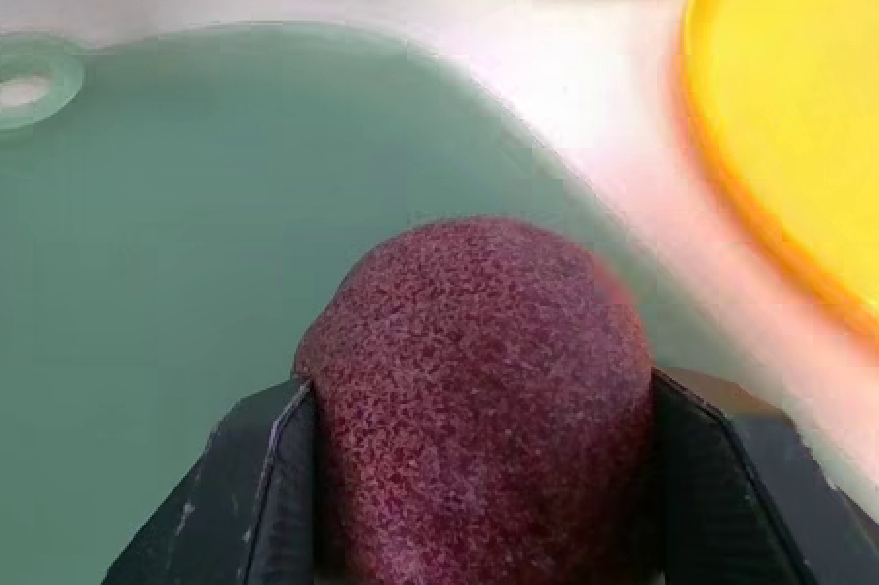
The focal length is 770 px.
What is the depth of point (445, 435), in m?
0.083
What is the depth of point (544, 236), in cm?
10.1
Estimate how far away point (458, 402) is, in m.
0.084
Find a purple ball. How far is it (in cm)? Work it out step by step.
Pixel: (478, 435)
Edge pixels: (318, 452), (650, 443)
Apparent span = sqrt((650 - 318)^2 + (452 - 443)^2) = 332 px
Real span: about 3.8 cm
Depth = focal length * real span / apparent span = 770 * 3.8 / 332 = 8.8 cm
